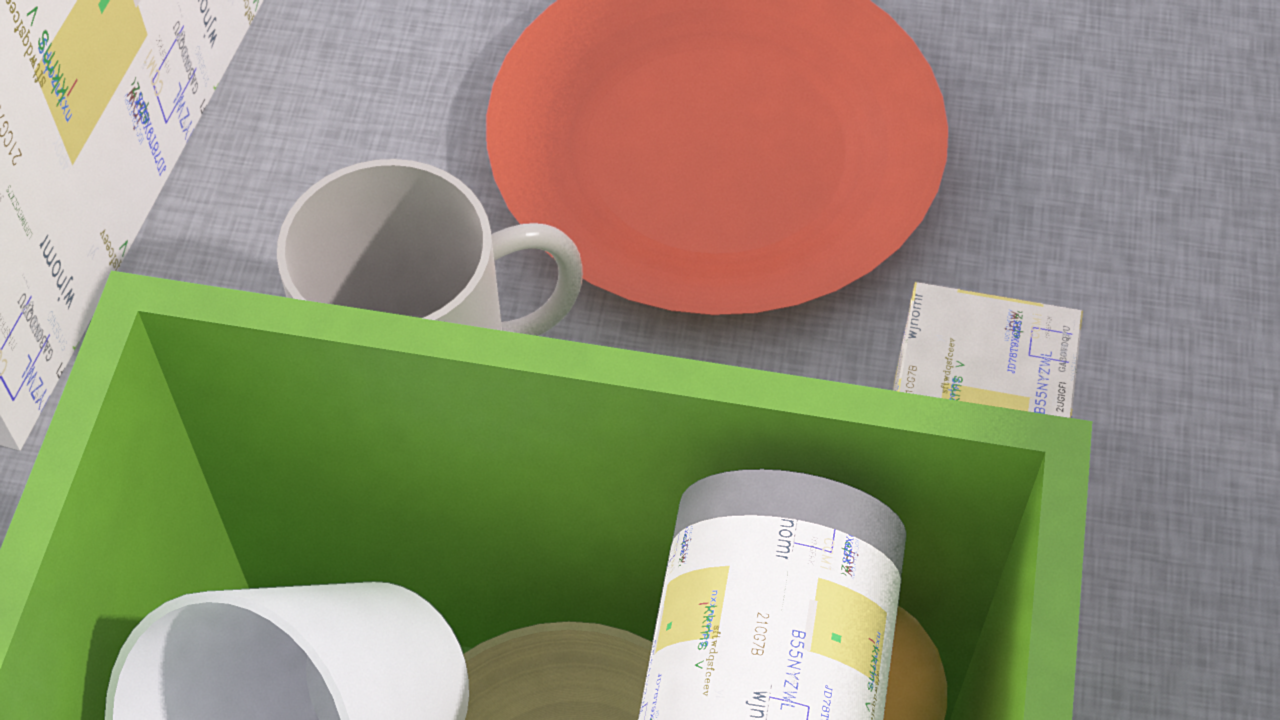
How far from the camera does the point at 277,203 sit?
2.900ft

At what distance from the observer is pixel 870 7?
91.6 cm

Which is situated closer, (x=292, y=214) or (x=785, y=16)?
(x=292, y=214)

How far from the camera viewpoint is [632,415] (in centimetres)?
58.8

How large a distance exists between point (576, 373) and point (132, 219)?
362 mm

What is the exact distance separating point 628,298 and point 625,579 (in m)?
0.176

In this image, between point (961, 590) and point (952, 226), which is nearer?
point (961, 590)

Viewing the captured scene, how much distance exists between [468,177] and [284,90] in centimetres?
10.4

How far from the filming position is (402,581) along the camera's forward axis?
723mm

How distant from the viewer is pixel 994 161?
2.940 ft

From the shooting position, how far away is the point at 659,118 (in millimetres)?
905

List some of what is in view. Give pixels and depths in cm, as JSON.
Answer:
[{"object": "plate", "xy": [719, 144], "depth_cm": 89.6}]

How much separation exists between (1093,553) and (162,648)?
38.6 centimetres

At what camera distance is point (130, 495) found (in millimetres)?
607

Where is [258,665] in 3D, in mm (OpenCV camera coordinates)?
(-124, 99, 629)

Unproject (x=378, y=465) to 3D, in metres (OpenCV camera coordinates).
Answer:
(-0.087, 0.035, 0.647)

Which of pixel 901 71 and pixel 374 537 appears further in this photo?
pixel 901 71

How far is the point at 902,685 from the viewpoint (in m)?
0.608
